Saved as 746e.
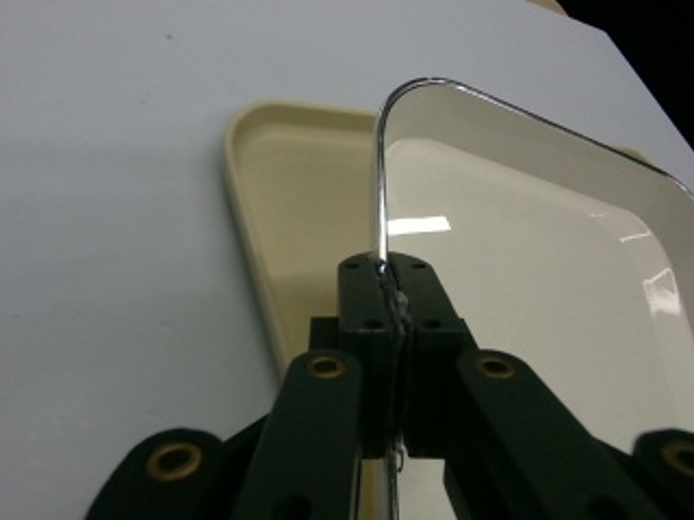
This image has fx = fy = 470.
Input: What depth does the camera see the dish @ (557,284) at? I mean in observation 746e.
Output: 15.2 cm.
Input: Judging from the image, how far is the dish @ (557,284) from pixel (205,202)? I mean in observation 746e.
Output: 12.6 cm.
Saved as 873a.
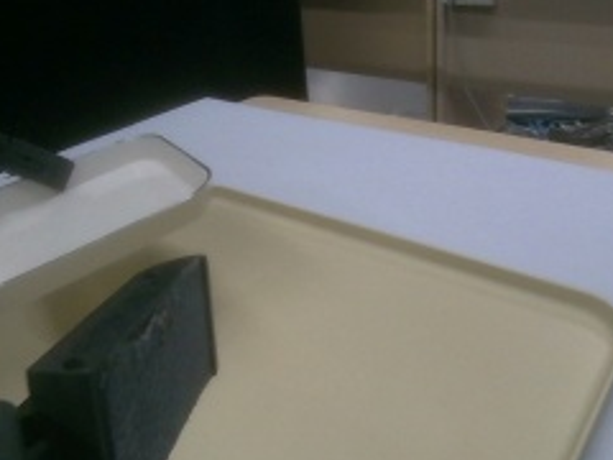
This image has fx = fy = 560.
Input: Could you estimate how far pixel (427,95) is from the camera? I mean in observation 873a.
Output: 123.5 cm.
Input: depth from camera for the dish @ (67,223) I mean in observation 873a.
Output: 37.9 cm.
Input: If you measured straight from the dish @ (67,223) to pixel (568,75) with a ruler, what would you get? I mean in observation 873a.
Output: 99.7 cm.
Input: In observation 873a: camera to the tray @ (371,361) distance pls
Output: 30.1 cm.
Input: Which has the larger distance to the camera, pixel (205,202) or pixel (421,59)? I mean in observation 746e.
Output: Pixel (421,59).
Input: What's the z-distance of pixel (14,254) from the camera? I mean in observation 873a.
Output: 36.4 cm.
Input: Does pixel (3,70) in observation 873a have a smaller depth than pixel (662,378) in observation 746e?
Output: No.
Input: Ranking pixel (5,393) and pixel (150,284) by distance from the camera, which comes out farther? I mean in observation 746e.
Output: Pixel (150,284).
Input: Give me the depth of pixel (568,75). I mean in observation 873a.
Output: 105.1 cm.
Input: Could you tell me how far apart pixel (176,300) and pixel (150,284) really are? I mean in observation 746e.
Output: 0.9 cm.
